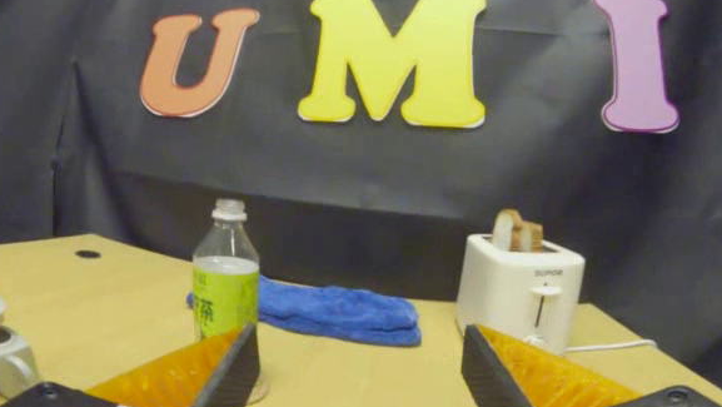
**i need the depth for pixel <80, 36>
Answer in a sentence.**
The camera is separated from pixel <80, 36> by 978mm.

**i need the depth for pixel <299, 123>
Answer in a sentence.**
The camera is separated from pixel <299, 123> by 780mm.

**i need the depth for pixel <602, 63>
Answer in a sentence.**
The camera is separated from pixel <602, 63> by 565mm.

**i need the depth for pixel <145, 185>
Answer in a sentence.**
The camera is separated from pixel <145, 185> by 887mm.

